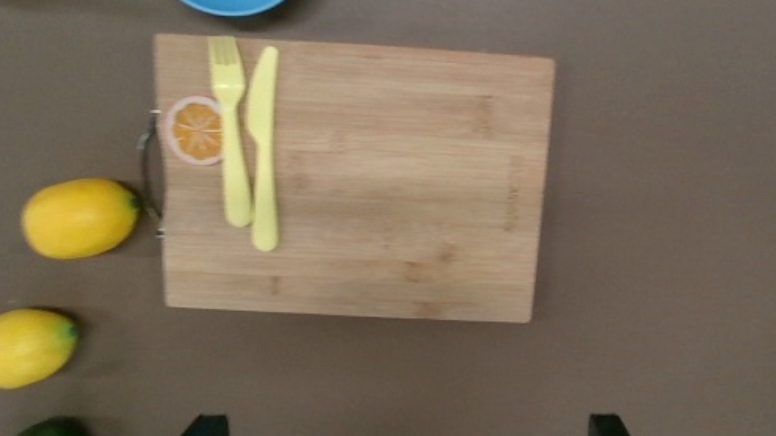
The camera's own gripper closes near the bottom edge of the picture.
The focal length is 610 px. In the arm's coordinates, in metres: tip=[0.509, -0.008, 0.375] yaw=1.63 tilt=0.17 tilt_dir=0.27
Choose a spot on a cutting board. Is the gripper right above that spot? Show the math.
Cutting board: at (409, 152)
Spot straight below the gripper: (420, 163)
Offset right in the picture ≈ -0.008 m
Offset up in the picture ≈ 0.011 m
Picture right, in the arm's axes = (cos(yaw), sin(yaw)) = (cos(1.63), sin(1.63)) = (-0.059, 0.998)
Picture up, in the arm's axes = (-sin(yaw), cos(yaw)) = (-0.998, -0.059)
Move = offset right × picture right + offset up × picture up = -0.008 × (-0.059, 0.998) + 0.011 × (-0.998, -0.059) = (-0.011, -0.009) m
Target = tip + move = (0.509, -0.008) + (-0.011, -0.009) = (0.498, -0.017) m
Length of the move = √((-0.011)² + (-0.009)²) = 0.014 m
Lined up (within 0.02 m)? 0.014 < 0.02, so yes
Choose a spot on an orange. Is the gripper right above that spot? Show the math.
Orange: at (195, 116)
Spot straight below the gripper: (420, 163)
Offset right in the picture ≈ -0.184 m
Offset up in the picture ≈ 0.046 m
Picture right, in the arm's axes = (cos(yaw), sin(yaw)) = (cos(1.63), sin(1.63)) = (-0.059, 0.998)
Picture up, in the arm's axes = (-sin(yaw), cos(yaw)) = (-0.998, -0.059)
Move = offset right × picture right + offset up × picture up = -0.184 × (-0.059, 0.998) + 0.046 × (-0.998, -0.059) = (-0.035, -0.186) m
Target = tip + move = (0.509, -0.008) + (-0.035, -0.186) = (0.474, -0.194) m
Length of the move = √((-0.035)² + (-0.186)²) = 0.189 m
Lined up (within 0.02 m)? 0.189 ≥ 0.02, so no
